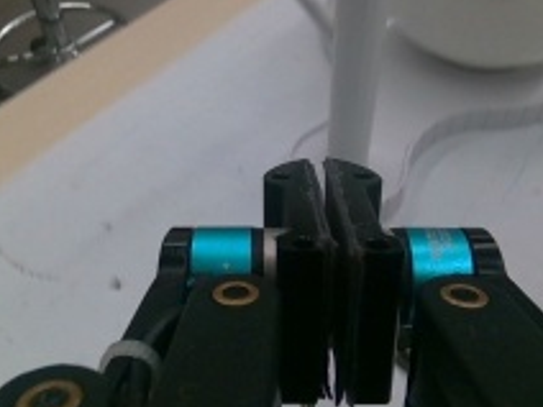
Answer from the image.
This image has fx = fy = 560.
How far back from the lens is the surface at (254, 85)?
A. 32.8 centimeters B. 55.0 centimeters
A.
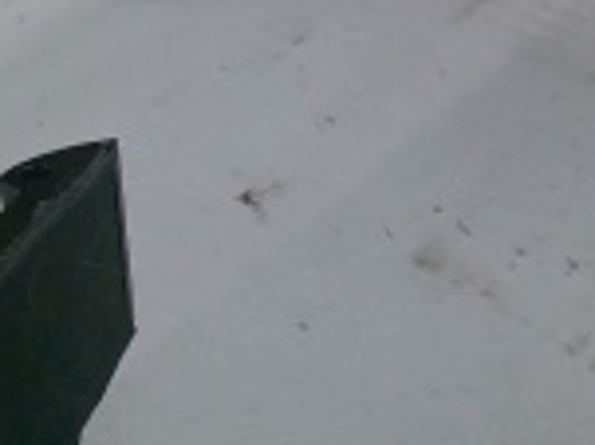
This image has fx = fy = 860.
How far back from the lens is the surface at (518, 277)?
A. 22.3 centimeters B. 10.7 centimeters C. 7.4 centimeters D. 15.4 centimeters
A.
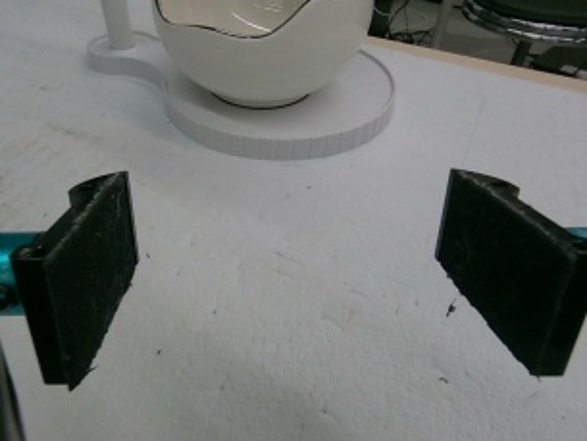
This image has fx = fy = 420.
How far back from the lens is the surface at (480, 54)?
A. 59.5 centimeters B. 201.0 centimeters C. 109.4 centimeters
B.
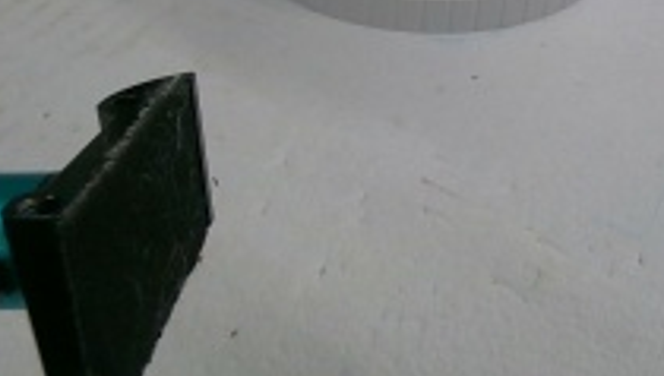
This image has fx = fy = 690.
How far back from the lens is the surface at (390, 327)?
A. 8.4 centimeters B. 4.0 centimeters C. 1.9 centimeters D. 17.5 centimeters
D.
